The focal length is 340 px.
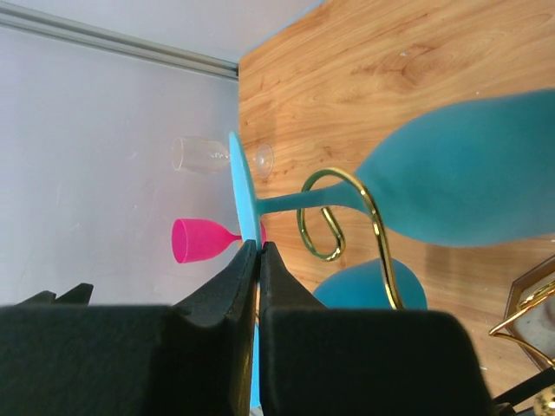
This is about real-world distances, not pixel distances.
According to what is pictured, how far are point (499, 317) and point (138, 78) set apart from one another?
731mm

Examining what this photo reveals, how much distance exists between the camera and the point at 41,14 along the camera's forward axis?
1.903 feet

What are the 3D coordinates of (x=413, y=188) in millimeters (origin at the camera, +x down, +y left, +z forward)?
(-8, -64, 157)

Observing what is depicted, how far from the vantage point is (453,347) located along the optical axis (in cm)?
3.2

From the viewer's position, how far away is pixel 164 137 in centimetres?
73.2

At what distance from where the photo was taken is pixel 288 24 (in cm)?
61.3

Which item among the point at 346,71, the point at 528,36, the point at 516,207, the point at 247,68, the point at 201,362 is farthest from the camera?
the point at 247,68

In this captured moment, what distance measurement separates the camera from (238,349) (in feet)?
0.205

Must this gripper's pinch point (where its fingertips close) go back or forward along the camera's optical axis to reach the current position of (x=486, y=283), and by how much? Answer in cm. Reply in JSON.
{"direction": "forward", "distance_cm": 19.8}

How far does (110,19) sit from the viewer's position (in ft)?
1.978

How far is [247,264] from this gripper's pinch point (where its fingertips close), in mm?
38

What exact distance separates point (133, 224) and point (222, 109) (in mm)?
338

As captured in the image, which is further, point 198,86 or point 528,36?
point 198,86

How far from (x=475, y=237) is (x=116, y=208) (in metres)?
0.665

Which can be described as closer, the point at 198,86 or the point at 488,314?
the point at 488,314

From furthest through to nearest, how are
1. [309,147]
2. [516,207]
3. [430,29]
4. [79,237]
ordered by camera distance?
[79,237], [309,147], [430,29], [516,207]

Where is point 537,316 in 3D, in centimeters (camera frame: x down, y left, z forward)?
(10.2, -24.2, 30.7)

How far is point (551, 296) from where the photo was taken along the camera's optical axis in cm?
29.8

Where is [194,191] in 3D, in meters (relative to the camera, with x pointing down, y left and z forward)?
(-0.034, 0.184, 0.773)

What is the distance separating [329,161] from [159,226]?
0.407m

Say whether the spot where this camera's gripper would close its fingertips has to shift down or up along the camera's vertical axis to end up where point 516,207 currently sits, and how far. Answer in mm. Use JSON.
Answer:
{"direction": "up", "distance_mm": 19}

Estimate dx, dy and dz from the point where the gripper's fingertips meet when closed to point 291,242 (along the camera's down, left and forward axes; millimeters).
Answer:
(46, -37, 463)

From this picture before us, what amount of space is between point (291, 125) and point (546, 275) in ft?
1.407

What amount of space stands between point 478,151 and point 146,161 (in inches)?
26.41

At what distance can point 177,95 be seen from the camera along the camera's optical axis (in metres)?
0.746

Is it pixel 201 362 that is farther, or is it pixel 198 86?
pixel 198 86

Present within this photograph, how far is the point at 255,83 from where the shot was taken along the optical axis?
0.707 metres
